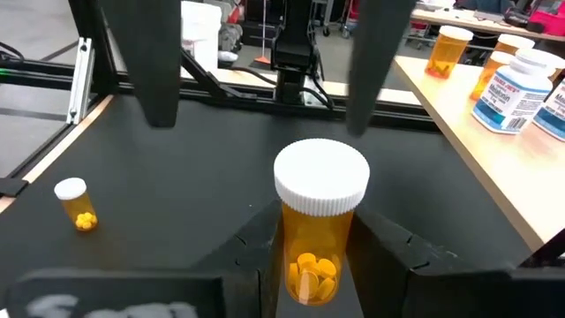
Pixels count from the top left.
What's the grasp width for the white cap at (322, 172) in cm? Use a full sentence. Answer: To grasp the white cap at (322, 172), the gripper must open about 2.6 centimeters.
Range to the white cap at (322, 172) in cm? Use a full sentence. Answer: The distance between the lens and the white cap at (322, 172) is 8.0 centimeters.
